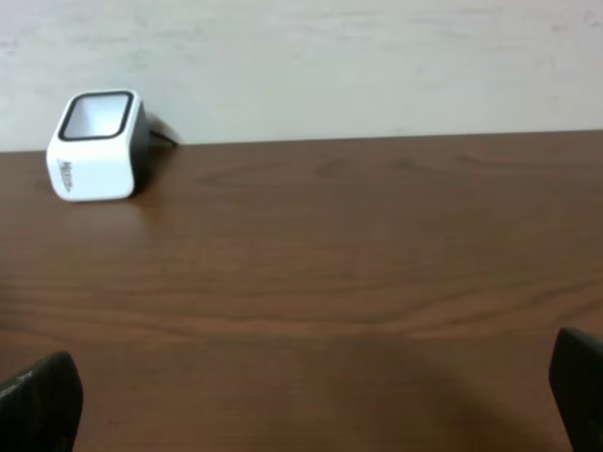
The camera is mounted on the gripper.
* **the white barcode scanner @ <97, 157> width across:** 10.3 centimeters
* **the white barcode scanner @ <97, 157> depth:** 47.0 centimeters
